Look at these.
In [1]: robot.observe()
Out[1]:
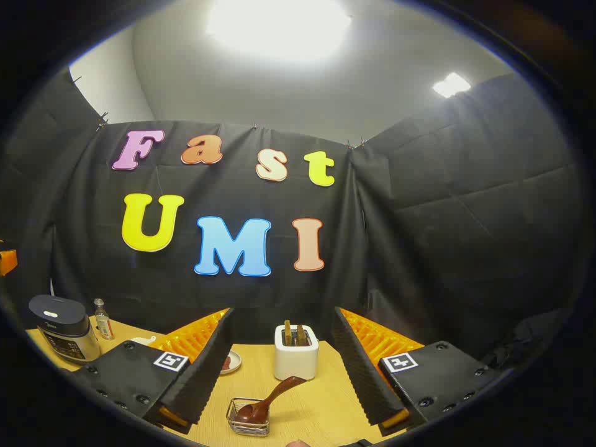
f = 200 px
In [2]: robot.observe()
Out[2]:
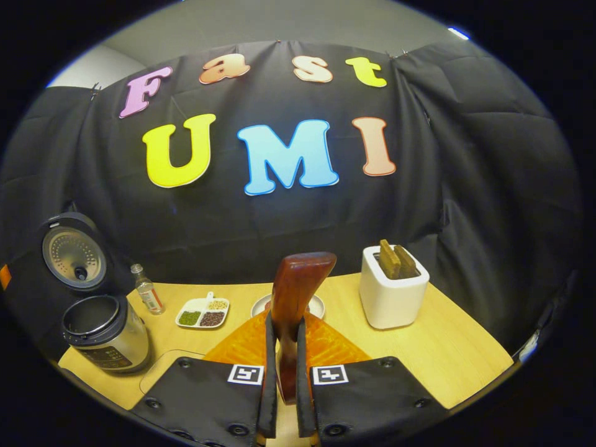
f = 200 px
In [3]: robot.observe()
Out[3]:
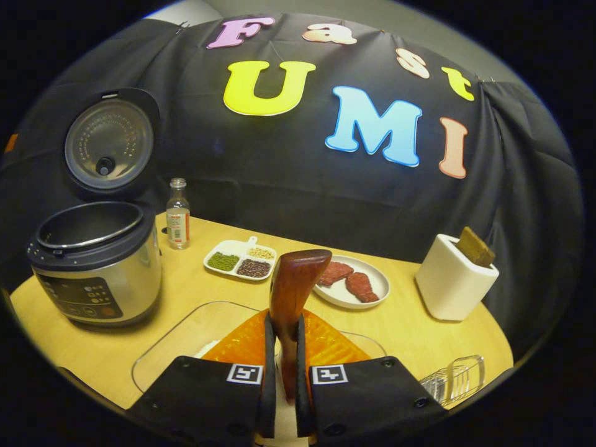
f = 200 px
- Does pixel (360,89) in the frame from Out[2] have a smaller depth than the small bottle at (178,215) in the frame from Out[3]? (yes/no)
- No.
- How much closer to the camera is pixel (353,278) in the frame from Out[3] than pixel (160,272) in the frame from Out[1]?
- 299 millimeters.
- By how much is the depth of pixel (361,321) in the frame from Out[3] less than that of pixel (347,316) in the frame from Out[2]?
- 142 millimeters.
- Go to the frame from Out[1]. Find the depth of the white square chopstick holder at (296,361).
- Roughly 418 millimeters.
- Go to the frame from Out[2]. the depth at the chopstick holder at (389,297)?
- Roughly 369 millimeters.
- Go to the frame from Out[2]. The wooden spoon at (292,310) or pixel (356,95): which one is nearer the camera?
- The wooden spoon at (292,310).
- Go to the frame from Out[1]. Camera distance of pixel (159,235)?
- Roughly 805 millimeters.
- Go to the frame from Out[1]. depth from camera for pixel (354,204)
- Roughly 1183 millimeters.
